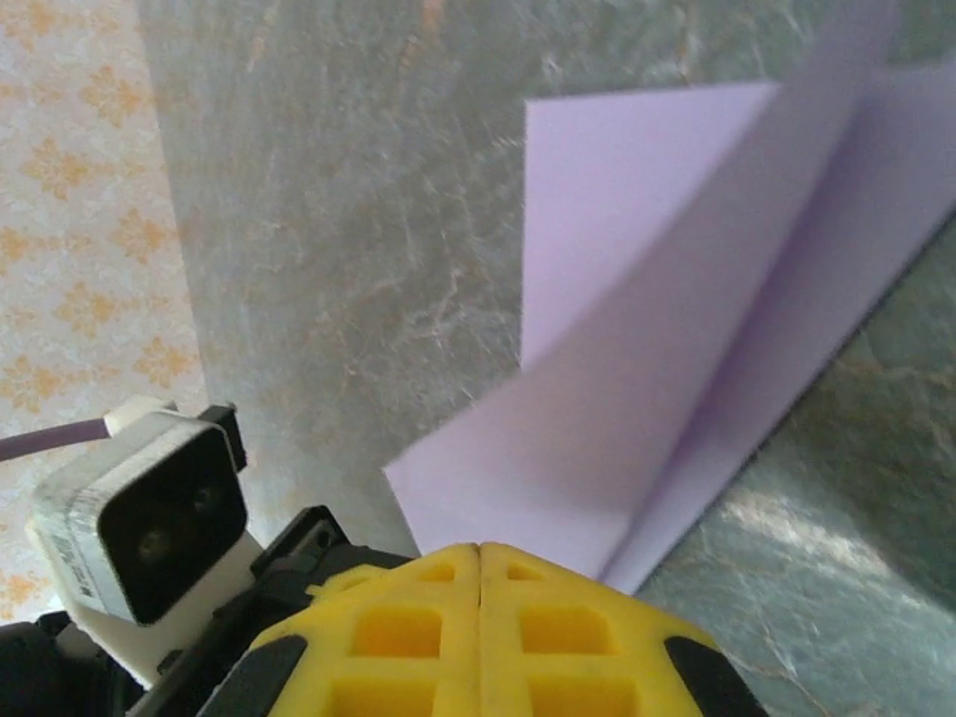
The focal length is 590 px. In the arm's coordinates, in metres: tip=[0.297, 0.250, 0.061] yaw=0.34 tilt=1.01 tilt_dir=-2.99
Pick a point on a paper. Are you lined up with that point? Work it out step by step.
Paper: at (672, 197)
Spot straight below the gripper: (666, 497)
Error right in the picture ≈ -0.004 m
Error up in the picture ≈ 0.057 m
Picture right, in the arm's axes = (cos(yaw), sin(yaw)) = (cos(0.34), sin(0.34)) = (0.943, 0.333)
Picture up, in the arm's axes = (-sin(yaw), cos(yaw)) = (-0.333, 0.943)
Move = error right * picture right + error up * picture up = -0.004 * (0.943, 0.333) + 0.057 * (-0.333, 0.943) = (-0.023, 0.052) m
New position = tip + move = (0.297, 0.250) + (-0.023, 0.052) = (0.274, 0.302) m
Length of the move = sqrt((-0.023)^2 + 0.052^2) = 0.057 m
Lined up (within 0.02 m)? 0.057 >= 0.02, so no
